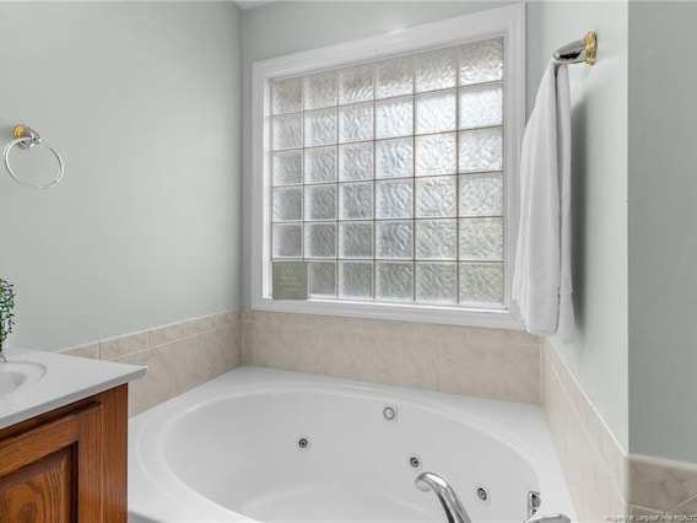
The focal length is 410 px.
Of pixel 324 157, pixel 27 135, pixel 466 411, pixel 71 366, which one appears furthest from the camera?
pixel 324 157

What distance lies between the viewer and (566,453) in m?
1.18

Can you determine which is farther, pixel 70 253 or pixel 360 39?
pixel 360 39

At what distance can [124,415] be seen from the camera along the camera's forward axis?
94 centimetres

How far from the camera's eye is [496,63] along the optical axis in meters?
1.78

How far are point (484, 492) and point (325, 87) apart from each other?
1.92m

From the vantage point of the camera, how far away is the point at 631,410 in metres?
0.68

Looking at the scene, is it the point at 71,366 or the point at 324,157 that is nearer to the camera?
the point at 71,366

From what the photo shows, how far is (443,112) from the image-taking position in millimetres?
1866

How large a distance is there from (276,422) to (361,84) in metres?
1.66

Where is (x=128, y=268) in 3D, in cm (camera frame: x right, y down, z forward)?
(-83, 3, 154)

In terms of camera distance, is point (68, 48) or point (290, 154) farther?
point (290, 154)

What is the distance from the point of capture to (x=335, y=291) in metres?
2.07

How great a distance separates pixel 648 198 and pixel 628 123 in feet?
0.42

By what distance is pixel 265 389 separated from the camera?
1906 mm

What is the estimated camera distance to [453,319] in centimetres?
178

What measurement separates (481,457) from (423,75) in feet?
5.35

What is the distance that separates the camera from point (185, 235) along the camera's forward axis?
1804mm

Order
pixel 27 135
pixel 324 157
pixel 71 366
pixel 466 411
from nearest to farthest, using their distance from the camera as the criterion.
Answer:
pixel 71 366, pixel 27 135, pixel 466 411, pixel 324 157

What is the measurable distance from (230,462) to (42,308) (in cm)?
96

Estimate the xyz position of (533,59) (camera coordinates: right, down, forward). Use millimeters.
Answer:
(739, -809, 1658)

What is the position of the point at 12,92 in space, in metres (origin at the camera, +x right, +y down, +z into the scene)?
(-0.97, -0.49, 1.17)

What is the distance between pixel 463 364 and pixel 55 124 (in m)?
1.73
